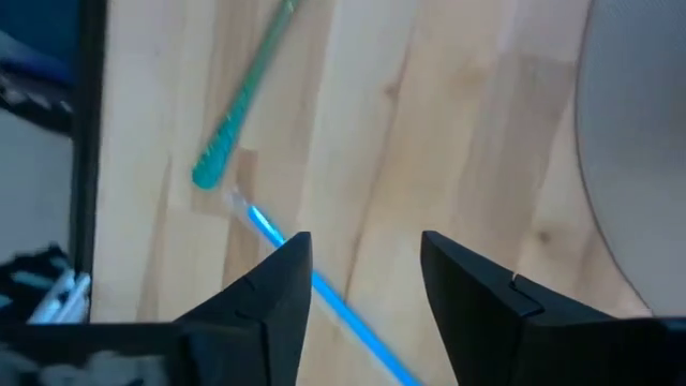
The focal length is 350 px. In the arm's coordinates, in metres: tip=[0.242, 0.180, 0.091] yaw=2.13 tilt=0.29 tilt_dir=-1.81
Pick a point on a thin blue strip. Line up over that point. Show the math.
Thin blue strip: pixel (263, 224)
Spot straight below the gripper: (394, 196)
Offset right in the image ≈ -0.081 m
Offset up in the image ≈ -0.020 m
Image right, in the arm's axes = (cos(yaw), sin(yaw)) = (cos(2.13), sin(2.13)) = (-0.531, 0.848)
Image up, in the arm's axes = (-sin(yaw), cos(yaw)) = (-0.848, -0.531)
Move = offset right × image right + offset up × image up = -0.081 × (-0.531, 0.848) + (-0.020) × (-0.848, -0.531) = (0.060, -0.058) m
Goal = tip + move = (0.242, 0.180) + (0.060, -0.058) = (0.302, 0.122) m
Length of the move = √(0.060² + (-0.058)²) = 0.083 m
Lined up before moving (within 0.02 m)? 0.083 ≥ 0.02, so no
